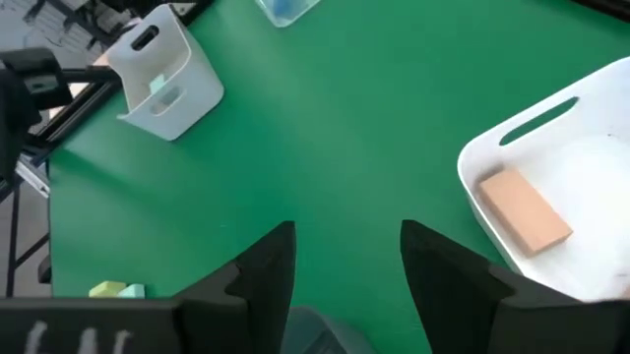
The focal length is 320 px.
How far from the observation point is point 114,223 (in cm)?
46.6

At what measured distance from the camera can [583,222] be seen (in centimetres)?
23.5

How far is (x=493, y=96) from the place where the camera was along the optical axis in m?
0.301

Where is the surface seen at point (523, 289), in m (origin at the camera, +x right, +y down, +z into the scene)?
(0.039, 0.021, 0.060)

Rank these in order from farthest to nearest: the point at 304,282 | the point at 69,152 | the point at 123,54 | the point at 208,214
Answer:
1. the point at 69,152
2. the point at 123,54
3. the point at 208,214
4. the point at 304,282

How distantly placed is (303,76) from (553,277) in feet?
1.108

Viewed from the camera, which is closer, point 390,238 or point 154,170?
point 390,238

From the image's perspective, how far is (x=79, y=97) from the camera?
2.076ft

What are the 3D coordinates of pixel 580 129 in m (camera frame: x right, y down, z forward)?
(0.203, -0.039, 0.242)

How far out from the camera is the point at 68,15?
6.843 feet

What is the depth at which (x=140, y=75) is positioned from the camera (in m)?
0.542

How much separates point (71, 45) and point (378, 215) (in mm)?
2789

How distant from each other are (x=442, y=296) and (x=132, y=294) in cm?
40.5

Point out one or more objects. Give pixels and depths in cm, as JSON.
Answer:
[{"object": "tan bar", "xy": [524, 210], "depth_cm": 22.9}]

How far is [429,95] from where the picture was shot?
32.9 cm

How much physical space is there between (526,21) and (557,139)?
0.481 feet

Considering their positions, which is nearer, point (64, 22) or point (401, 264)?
point (401, 264)

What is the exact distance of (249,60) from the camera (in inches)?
18.79
